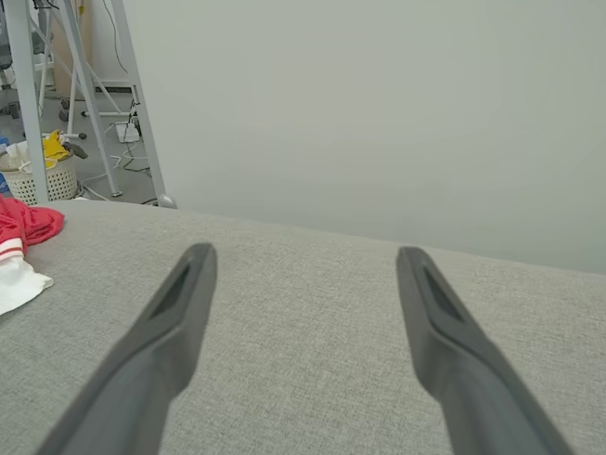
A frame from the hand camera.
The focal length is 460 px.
the spot at (303, 6) / the spot at (174, 36) distance (centimeters)	24
the spot at (546, 354) range from camera (centimeters)	29
depth of the spot at (67, 206) (centimeters)	59
the spot at (174, 36) depth estimate (centimeters)	72
the spot at (303, 6) observed depth (centimeters)	60
range to the spot at (436, 292) (centimeters)	10
3D dist the spot at (67, 206) to the spot at (592, 149) (centimeters)	65
